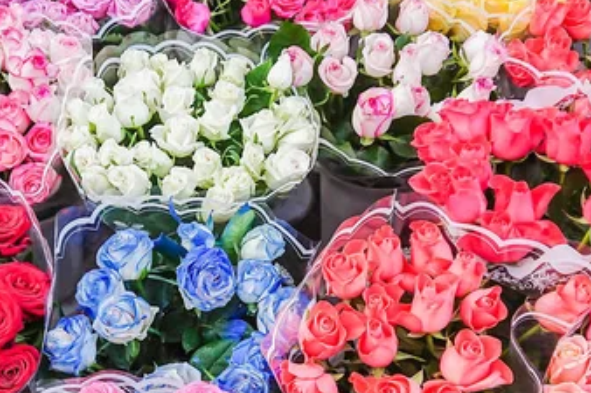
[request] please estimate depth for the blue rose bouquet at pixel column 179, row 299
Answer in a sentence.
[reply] The blue rose bouquet at pixel column 179, row 299 lies at roughly 115.0 centimetres from the camera.
